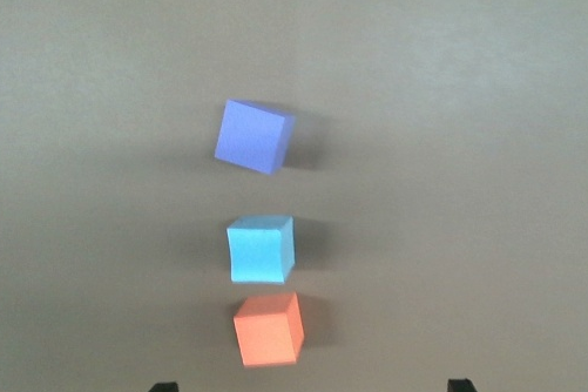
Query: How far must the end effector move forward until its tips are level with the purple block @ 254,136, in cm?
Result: Approximately 32.4 centimeters
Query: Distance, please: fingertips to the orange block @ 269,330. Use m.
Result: Approximately 0.369 meters
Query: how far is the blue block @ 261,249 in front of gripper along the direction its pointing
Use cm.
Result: Approximately 33.5 centimeters
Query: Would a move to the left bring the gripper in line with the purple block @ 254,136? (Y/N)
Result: Y
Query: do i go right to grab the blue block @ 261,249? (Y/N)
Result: N
